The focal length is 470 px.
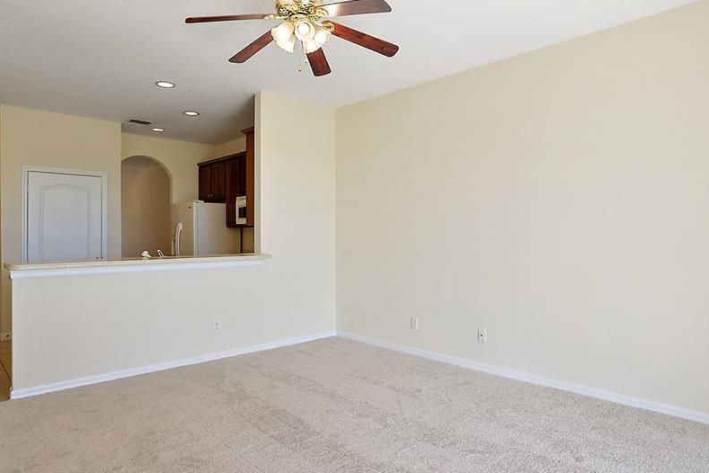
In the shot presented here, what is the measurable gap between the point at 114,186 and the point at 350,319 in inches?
140

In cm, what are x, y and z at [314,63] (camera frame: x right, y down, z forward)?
(-25, -112, 307)

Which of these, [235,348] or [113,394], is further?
[235,348]

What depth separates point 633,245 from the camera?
10.4ft

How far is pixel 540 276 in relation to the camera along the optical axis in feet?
12.0

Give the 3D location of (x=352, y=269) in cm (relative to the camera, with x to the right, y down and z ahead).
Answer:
(-2, 37, 529)

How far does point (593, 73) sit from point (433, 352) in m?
2.73

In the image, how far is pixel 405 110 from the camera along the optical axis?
4.72 m

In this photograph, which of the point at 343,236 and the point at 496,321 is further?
the point at 343,236

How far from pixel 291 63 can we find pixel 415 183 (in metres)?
1.60

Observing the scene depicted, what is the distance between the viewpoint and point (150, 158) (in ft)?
23.6

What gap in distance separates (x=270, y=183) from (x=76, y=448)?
116 inches

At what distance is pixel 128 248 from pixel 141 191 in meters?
1.06

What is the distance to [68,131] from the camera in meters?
5.87

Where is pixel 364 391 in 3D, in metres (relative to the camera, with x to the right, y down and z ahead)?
(0.08, 1.18, 3.53)

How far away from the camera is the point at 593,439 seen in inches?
104

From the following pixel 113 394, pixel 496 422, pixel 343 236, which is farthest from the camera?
pixel 343 236

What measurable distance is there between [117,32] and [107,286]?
1.96 meters

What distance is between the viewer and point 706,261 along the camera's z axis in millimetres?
2858

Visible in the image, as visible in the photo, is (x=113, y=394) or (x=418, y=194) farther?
(x=418, y=194)

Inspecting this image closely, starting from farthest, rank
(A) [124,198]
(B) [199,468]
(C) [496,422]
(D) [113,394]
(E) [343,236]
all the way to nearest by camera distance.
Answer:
1. (A) [124,198]
2. (E) [343,236]
3. (D) [113,394]
4. (C) [496,422]
5. (B) [199,468]

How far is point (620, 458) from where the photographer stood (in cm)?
242

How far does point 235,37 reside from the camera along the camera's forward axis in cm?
346
